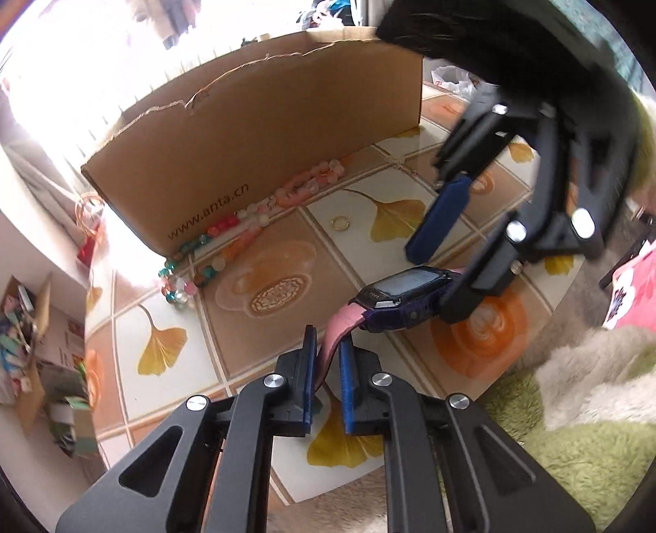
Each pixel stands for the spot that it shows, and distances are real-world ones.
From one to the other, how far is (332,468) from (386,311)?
0.08 meters

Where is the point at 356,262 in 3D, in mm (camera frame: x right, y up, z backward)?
(20, 5, -156)

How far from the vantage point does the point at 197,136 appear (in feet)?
0.43

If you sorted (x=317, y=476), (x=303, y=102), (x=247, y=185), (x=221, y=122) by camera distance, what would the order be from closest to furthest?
(x=317, y=476) < (x=221, y=122) < (x=303, y=102) < (x=247, y=185)

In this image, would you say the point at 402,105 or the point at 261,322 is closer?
the point at 261,322

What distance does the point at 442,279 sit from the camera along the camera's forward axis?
0.386 feet

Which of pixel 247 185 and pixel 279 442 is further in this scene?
pixel 247 185

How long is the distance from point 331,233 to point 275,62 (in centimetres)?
12.8

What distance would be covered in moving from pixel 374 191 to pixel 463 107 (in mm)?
229

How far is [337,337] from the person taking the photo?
10.6cm

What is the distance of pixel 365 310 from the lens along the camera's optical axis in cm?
10.7

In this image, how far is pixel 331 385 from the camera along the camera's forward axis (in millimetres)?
120

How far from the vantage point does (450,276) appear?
119 millimetres

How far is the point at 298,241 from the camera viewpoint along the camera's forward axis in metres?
0.17

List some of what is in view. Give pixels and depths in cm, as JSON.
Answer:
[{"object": "patterned table", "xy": [253, 255], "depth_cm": 17.1}, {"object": "cardboard box", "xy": [253, 135], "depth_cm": 15.7}]

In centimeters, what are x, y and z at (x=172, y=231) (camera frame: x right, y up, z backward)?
(-11.7, 3.1, -16.7)

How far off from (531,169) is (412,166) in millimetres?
139

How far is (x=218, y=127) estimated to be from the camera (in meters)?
0.14
